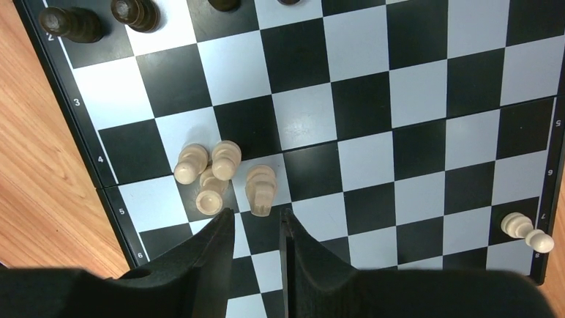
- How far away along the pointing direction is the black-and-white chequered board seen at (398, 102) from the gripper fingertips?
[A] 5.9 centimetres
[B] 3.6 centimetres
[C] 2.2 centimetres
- [A] 5.9 centimetres
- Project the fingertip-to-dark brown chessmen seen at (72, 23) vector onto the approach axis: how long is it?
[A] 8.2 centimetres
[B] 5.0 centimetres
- [B] 5.0 centimetres
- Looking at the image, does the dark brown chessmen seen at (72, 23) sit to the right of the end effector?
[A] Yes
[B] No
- [B] No
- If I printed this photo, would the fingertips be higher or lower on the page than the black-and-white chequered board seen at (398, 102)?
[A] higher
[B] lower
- [B] lower
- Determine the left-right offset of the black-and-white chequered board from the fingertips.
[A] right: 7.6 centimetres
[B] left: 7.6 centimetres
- [A] right: 7.6 centimetres
